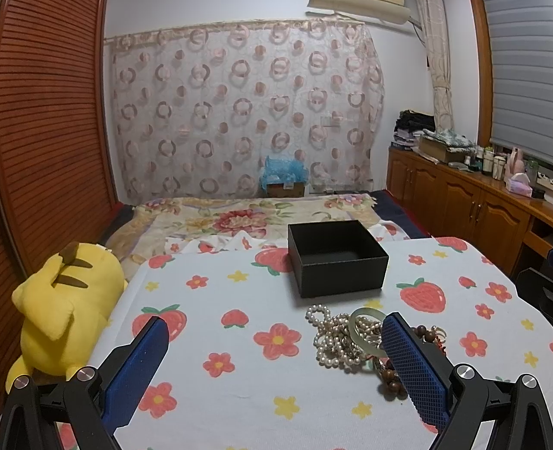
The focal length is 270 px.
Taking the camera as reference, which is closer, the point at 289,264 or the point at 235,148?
the point at 289,264

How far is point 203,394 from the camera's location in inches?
8.79

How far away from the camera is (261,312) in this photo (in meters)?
0.339

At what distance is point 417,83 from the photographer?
1966 mm

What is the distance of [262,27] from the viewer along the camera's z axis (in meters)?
1.718

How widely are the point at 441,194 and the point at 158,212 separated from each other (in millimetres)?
1783

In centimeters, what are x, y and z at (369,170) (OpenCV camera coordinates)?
(84.3, -50.3, 227.3)

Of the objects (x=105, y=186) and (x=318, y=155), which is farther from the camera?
(x=318, y=155)

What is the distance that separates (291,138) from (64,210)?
1.783 m

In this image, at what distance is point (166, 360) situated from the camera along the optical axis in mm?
259

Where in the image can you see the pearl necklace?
[330, 339]

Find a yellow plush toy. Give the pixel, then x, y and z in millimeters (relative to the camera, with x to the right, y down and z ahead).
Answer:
(60, 316), at (-444, 177, 385)

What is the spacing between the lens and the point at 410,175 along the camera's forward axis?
1.954m

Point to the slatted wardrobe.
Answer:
(29, 121)

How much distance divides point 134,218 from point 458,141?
2.069 meters

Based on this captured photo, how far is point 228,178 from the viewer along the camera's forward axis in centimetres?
219.5

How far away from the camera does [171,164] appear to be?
6.819 feet

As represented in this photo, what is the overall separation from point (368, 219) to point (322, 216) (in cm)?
23.6

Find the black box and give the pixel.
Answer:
(336, 257)

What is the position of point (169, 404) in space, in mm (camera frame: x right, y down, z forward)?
(-109, 179, 207)

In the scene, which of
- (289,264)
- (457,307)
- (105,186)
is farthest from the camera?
(105,186)
